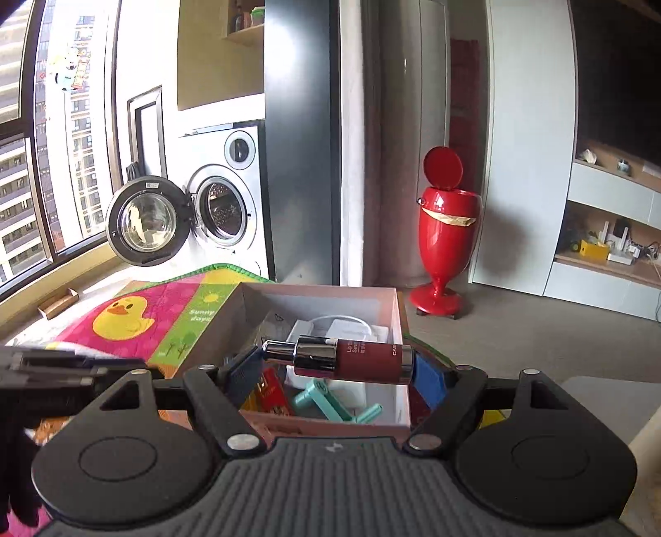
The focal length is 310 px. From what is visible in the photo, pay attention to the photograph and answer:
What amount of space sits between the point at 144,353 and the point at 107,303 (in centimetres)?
19.6

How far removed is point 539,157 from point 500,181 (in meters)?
0.249

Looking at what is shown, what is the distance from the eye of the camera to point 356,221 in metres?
1.231

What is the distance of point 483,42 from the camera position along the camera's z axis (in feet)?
3.823

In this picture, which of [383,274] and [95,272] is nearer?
[383,274]

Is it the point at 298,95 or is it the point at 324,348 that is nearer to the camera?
the point at 324,348

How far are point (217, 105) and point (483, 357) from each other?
5.436 feet

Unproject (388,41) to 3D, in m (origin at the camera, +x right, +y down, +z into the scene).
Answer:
(0.237, -1.043, 1.036)

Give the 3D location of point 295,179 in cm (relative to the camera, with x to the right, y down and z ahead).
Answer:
(-16.6, -42.3, 125.4)

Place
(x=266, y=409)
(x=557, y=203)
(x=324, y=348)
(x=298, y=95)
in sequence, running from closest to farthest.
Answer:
(x=324, y=348) < (x=266, y=409) < (x=298, y=95) < (x=557, y=203)

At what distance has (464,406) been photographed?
7.0 cm

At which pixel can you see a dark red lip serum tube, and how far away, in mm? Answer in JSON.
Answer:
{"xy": [355, 358], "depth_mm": 138}

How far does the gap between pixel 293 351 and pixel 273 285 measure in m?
0.237

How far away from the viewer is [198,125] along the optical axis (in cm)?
135.4

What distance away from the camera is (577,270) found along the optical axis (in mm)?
1287

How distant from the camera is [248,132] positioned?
1.217 m

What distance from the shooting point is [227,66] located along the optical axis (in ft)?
5.002

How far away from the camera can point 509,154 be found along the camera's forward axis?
1.230 m
